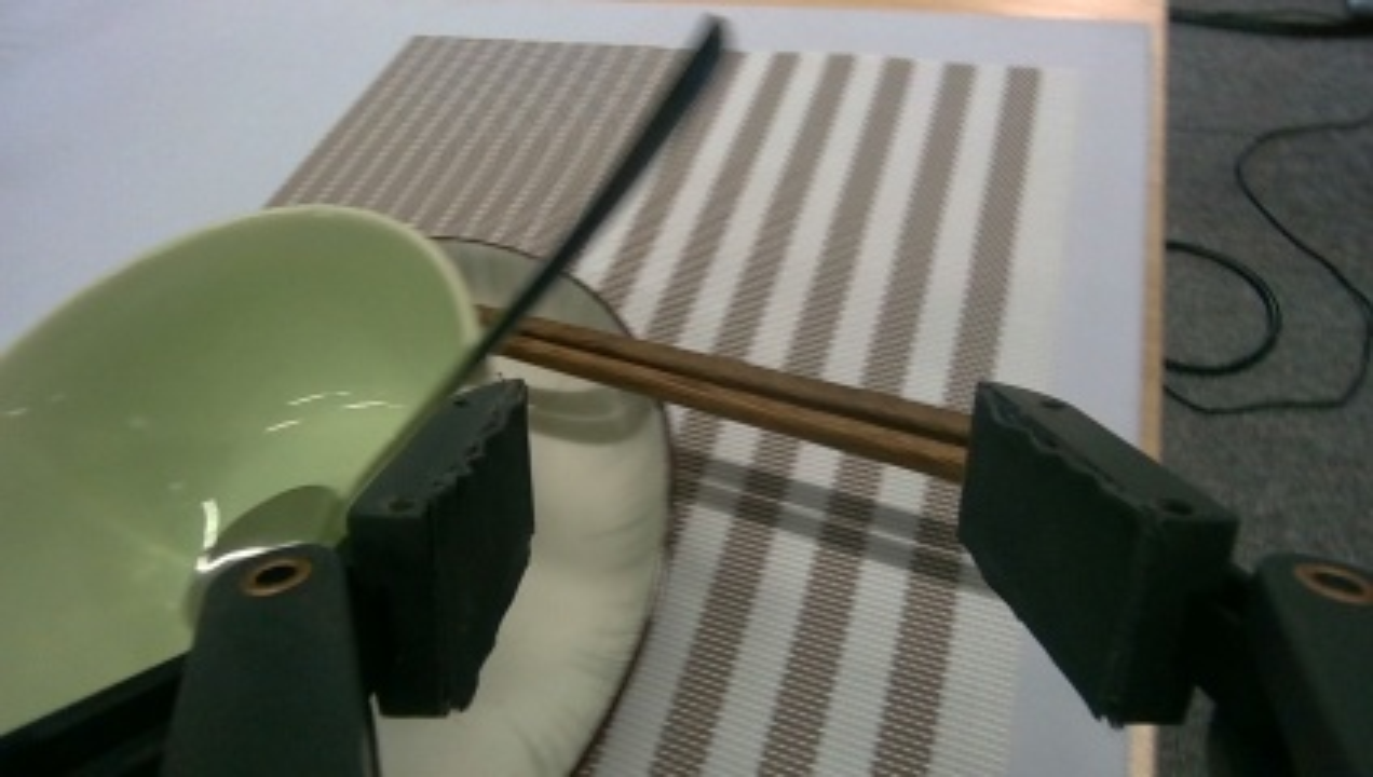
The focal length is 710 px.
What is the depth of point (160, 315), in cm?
17.0
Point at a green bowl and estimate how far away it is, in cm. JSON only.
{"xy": [231, 380], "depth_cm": 18.3}
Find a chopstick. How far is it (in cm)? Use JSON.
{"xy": [901, 432], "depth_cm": 14.5}
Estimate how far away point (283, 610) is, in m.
0.061
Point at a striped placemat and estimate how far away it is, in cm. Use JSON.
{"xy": [830, 244], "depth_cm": 22.9}
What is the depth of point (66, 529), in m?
0.161
